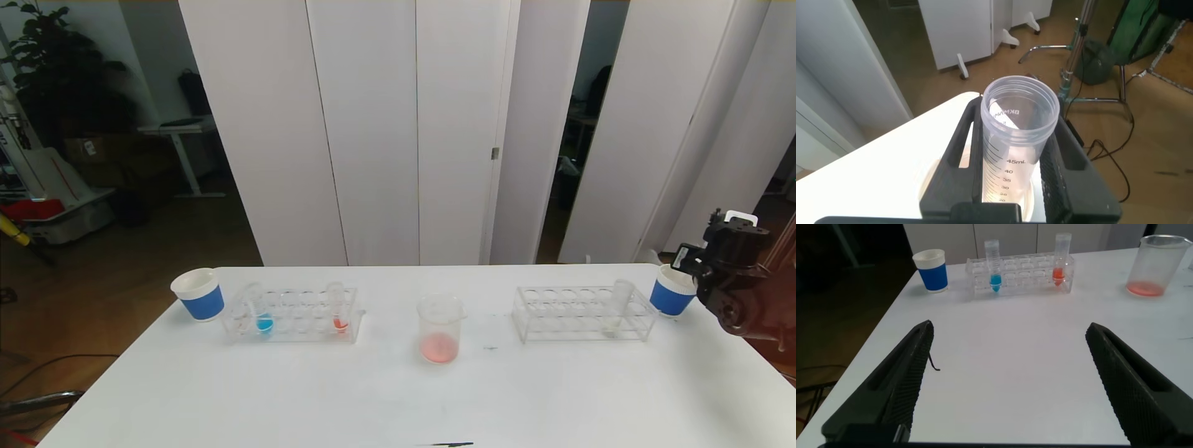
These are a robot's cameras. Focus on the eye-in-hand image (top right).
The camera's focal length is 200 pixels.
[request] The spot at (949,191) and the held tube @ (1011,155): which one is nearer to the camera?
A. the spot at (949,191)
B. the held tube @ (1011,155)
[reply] A.
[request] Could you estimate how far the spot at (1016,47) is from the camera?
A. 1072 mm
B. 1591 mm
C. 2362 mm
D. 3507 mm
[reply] B.
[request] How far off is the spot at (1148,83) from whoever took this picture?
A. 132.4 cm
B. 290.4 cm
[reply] A.
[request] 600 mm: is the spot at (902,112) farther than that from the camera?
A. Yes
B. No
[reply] A.
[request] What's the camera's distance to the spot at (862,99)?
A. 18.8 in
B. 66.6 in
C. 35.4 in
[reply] C.
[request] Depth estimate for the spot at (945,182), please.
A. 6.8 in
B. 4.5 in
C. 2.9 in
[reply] C.
